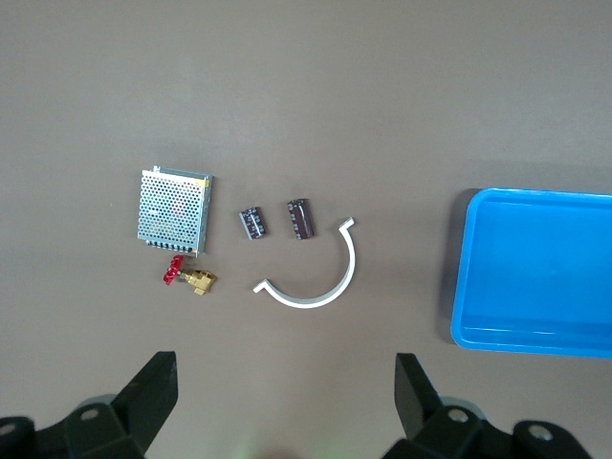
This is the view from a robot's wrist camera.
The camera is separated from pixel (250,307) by 0.637 meters.
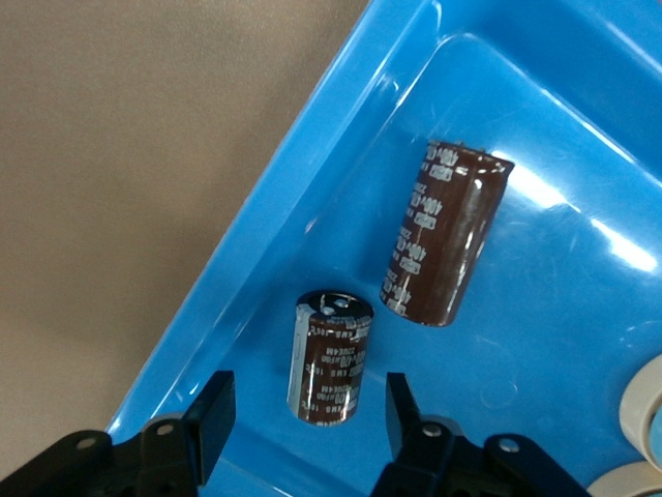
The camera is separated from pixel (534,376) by 0.179 meters.
